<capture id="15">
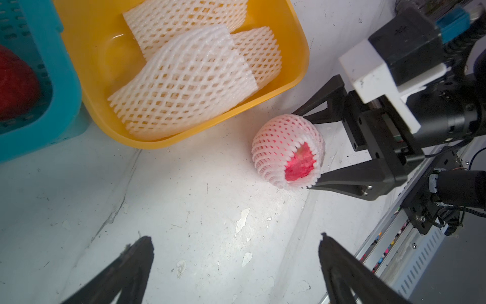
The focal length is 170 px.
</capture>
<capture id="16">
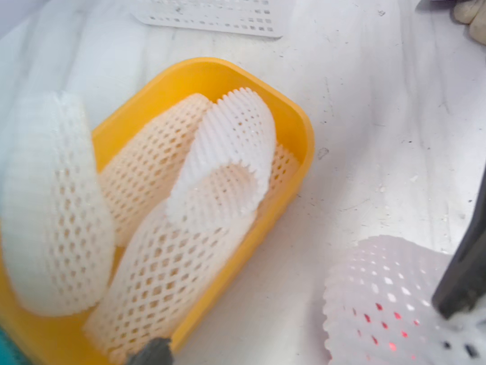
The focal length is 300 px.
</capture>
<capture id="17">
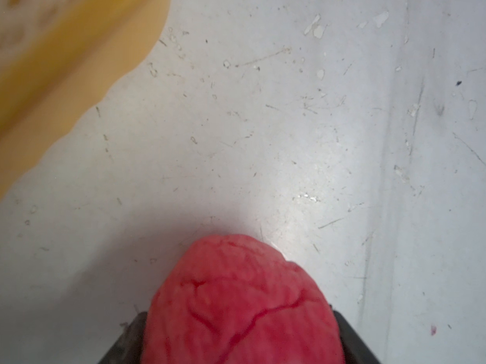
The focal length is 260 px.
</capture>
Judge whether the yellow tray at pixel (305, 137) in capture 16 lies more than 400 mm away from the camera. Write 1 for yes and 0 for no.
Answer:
0
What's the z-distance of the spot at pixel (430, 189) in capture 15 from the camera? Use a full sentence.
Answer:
The distance from the camera to the spot at pixel (430, 189) in capture 15 is 336 mm.
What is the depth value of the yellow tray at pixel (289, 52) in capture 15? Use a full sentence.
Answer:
The camera is separated from the yellow tray at pixel (289, 52) in capture 15 by 232 mm.
